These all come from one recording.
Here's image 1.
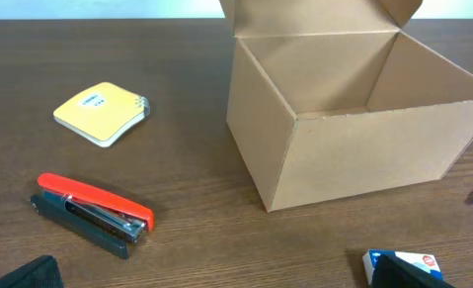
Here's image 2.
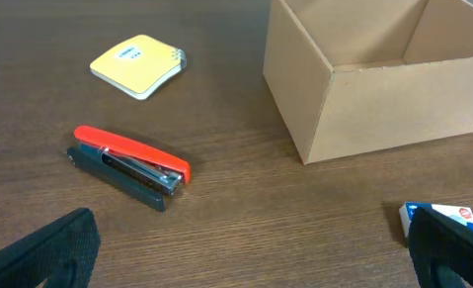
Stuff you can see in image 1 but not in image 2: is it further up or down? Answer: up
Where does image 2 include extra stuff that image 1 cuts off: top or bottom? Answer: bottom
